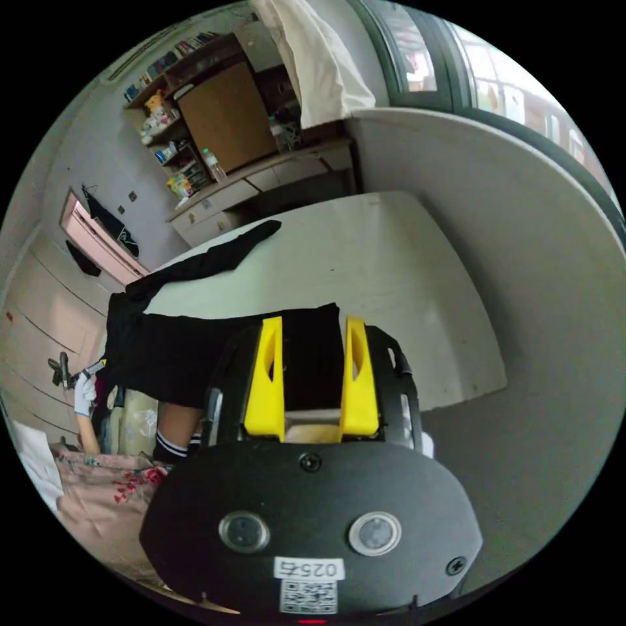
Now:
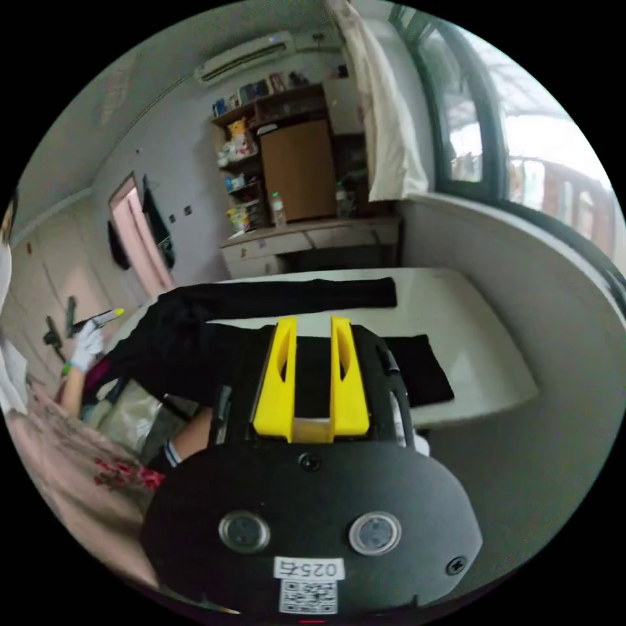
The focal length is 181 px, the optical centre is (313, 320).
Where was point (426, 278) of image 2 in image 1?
[359, 204]
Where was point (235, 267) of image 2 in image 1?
[190, 234]
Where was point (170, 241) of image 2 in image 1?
[127, 231]
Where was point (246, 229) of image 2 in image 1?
[189, 194]
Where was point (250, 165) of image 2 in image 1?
[175, 132]
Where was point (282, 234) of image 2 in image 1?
[224, 187]
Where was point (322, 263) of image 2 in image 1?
[282, 202]
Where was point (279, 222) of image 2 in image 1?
[219, 176]
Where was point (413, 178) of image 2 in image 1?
[354, 94]
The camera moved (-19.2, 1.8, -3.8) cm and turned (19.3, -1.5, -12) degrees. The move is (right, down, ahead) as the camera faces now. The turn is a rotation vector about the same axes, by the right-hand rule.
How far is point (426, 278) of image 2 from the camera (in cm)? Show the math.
In image 1: (359, 204)
Lens distortion: too large to triangulate
Depth by eye ≈ 51.8 cm
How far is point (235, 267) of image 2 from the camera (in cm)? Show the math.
In image 1: (190, 234)
Lens distortion: too large to triangulate
Depth by eye ≈ 155.4 cm
